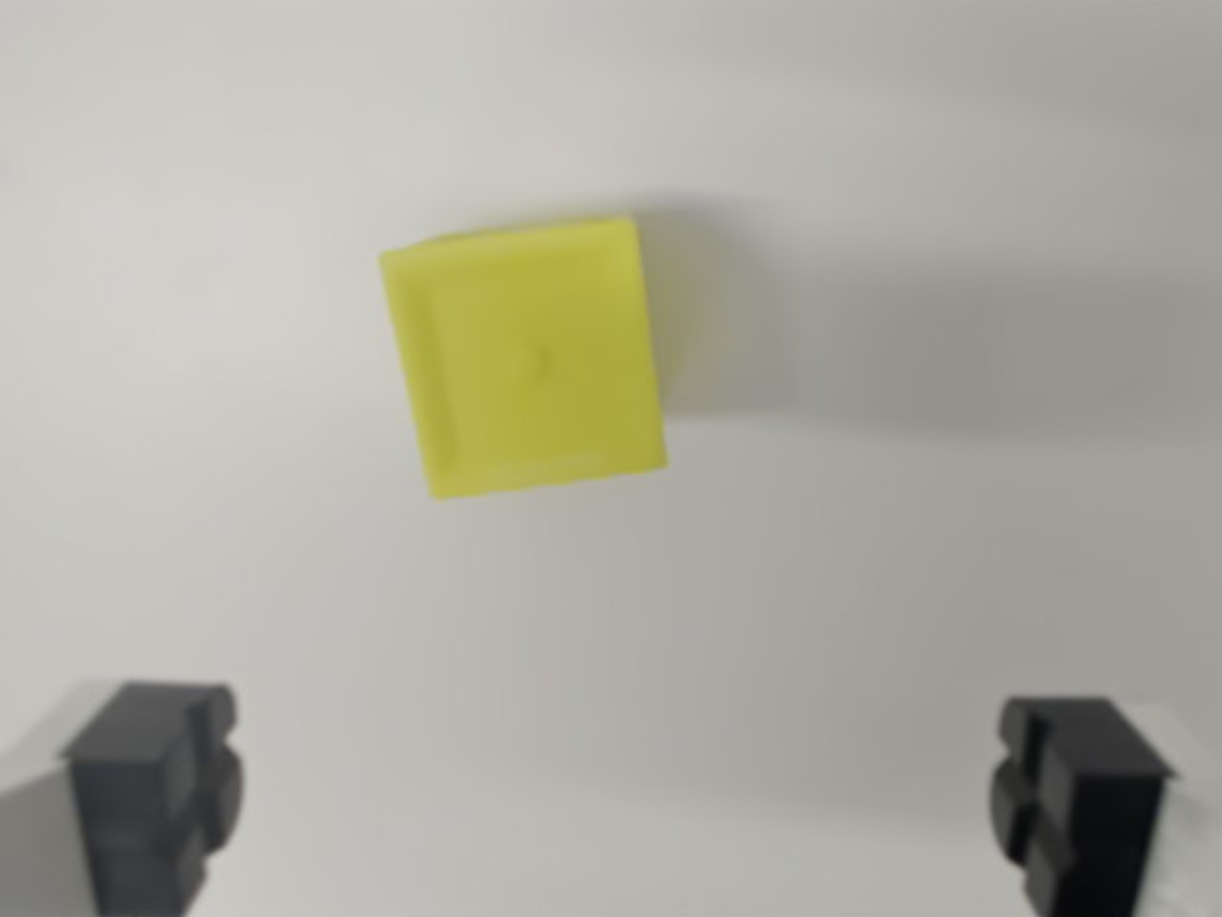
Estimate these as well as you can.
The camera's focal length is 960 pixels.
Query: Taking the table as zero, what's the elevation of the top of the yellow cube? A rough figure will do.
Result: About 2 in.
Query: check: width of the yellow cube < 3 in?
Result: Yes.
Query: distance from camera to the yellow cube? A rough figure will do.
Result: About 8 in.
